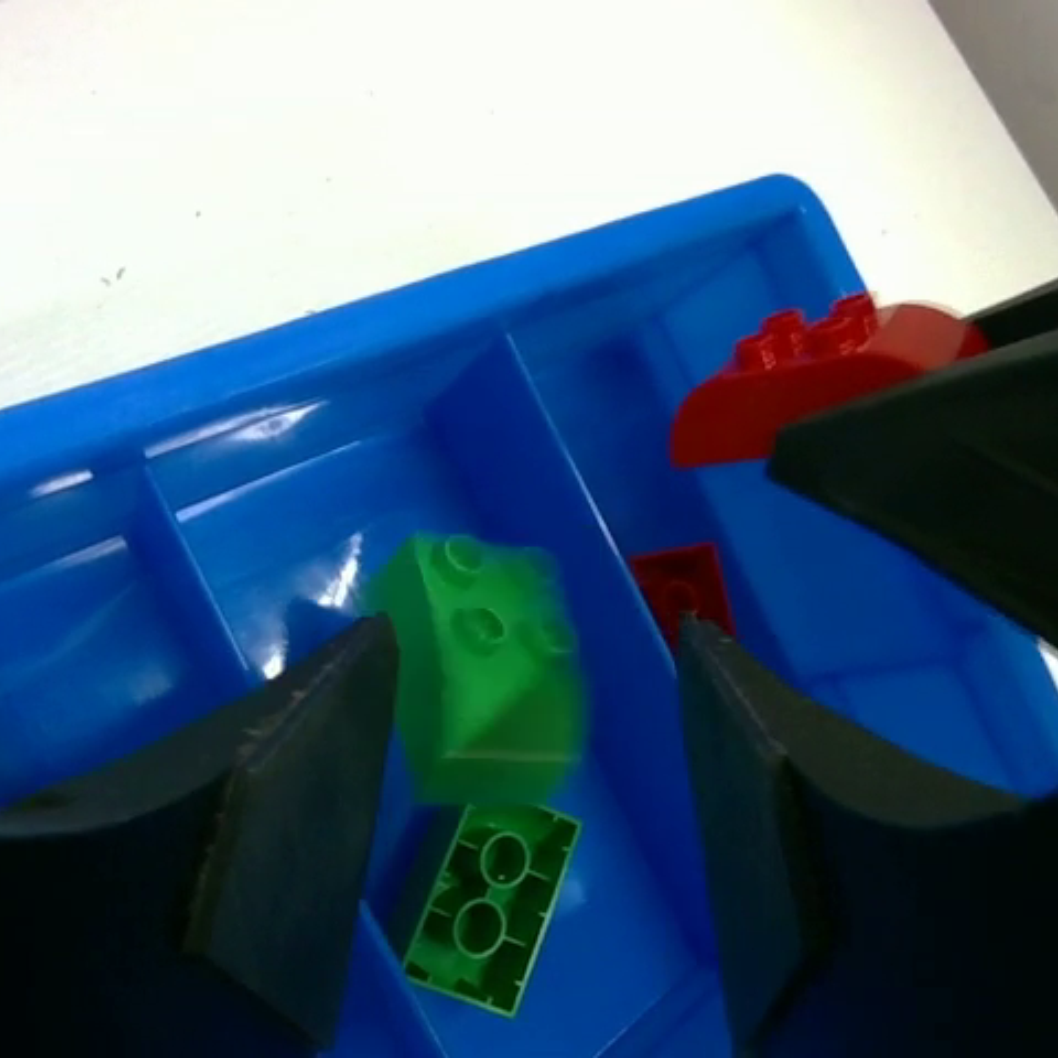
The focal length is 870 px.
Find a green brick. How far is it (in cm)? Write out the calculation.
Pixel: (488, 673)
Edges: (452, 536), (515, 802)
Size in the image = sqrt((515 - 452)^2 + (802 - 536)^2) = 273 px
Actual size: about 6.5 cm
Distance from the camera = focal length * actual size / size in the image = 870 * 6.5 / 273 = 20.7 cm
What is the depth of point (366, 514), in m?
0.23
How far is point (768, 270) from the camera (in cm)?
23.2
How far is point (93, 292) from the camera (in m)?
0.22
